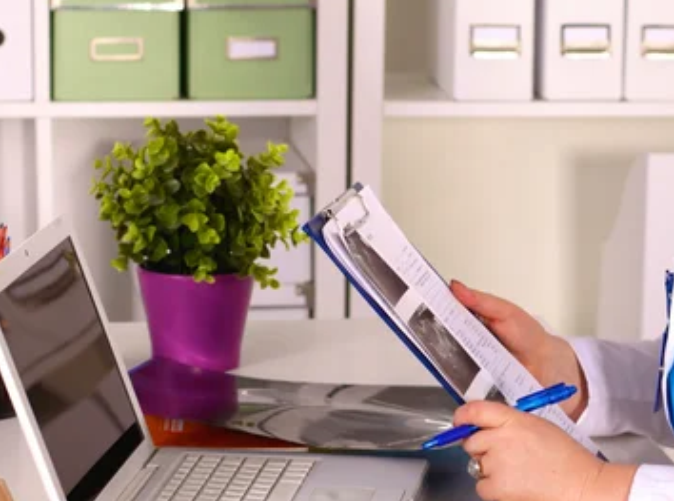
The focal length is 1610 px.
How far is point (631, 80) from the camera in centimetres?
267

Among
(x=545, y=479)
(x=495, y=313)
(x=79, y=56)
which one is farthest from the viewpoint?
(x=79, y=56)

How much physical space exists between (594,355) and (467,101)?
1036mm

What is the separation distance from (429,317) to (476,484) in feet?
0.50

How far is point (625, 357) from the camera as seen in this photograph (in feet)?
5.62

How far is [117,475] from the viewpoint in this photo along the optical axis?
1399 mm

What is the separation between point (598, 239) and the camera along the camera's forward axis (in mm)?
3120

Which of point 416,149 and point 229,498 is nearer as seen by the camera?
point 229,498

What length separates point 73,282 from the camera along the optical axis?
4.91 feet

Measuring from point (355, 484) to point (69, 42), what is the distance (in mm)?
1386

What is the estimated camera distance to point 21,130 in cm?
300

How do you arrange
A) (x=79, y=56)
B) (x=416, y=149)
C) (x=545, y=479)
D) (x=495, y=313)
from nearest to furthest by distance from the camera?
(x=545, y=479), (x=495, y=313), (x=79, y=56), (x=416, y=149)

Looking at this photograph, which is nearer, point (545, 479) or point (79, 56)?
point (545, 479)

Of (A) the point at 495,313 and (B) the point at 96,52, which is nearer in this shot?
(A) the point at 495,313

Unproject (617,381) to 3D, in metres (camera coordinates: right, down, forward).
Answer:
(0.30, 0.14, 1.69)

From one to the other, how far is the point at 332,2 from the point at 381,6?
0.08m

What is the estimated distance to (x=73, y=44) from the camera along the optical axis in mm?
2609

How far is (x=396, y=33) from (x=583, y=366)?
1.44 m

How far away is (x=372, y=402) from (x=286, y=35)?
3.72 ft

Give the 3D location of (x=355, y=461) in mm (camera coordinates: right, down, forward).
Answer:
(17, 193, 1473)

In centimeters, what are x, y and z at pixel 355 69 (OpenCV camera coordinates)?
(3, -30, 266)

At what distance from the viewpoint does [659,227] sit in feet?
9.40

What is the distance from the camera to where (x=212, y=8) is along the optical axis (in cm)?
261
